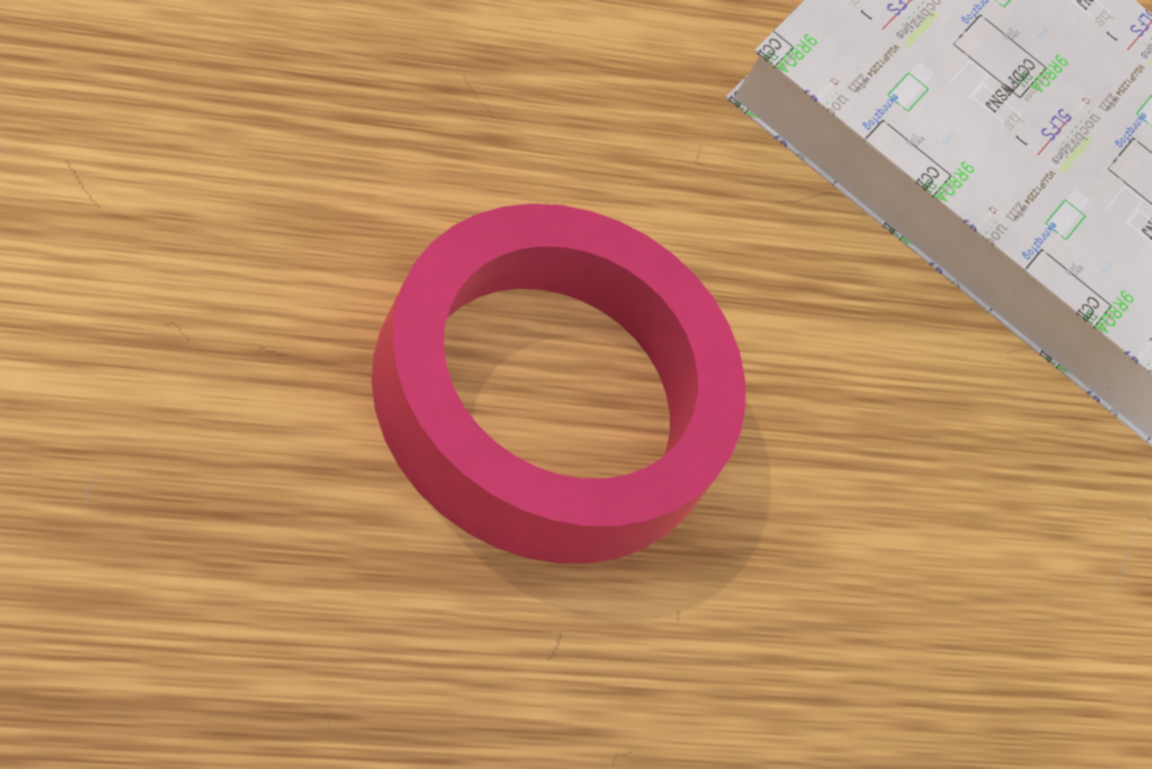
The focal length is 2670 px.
Measure the spot at pixel (461,298) to the spot at pixel (1108,84), straight line. Measure in meters. Format: JSON Answer: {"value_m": 0.243}
Straight-line distance, the spot at pixel (153,341) to the spot at pixel (877,697) in meters? Format: JSON Answer: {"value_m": 0.229}
Which is further off, the spot at pixel (1108,84) or the spot at pixel (153,341)? Format: JSON Answer: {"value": "spot at pixel (1108,84)"}
Compute the depth of the spot at pixel (165,210) in camera coordinates. Measure in meters. Format: JSON Answer: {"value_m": 0.768}
Tell me how far into the scene the spot at pixel (579,217) sits, measured from the camera. Measure in meters. Format: JSON Answer: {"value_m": 0.784}
